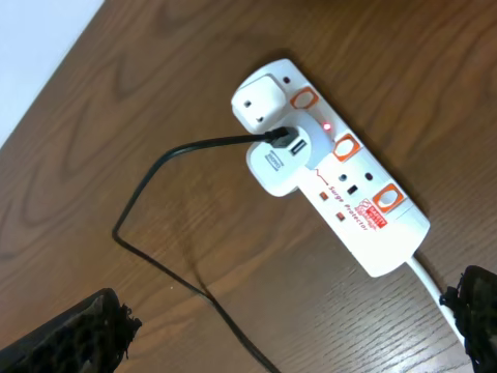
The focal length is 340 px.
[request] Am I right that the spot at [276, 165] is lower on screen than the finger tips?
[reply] no
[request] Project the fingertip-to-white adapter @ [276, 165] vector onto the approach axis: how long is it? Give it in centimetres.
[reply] 18 centimetres
